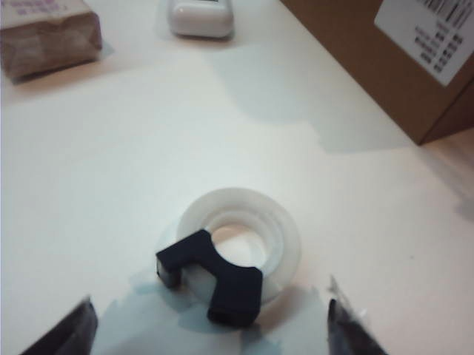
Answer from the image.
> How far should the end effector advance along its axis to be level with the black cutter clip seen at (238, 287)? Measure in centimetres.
about 1.8 centimetres
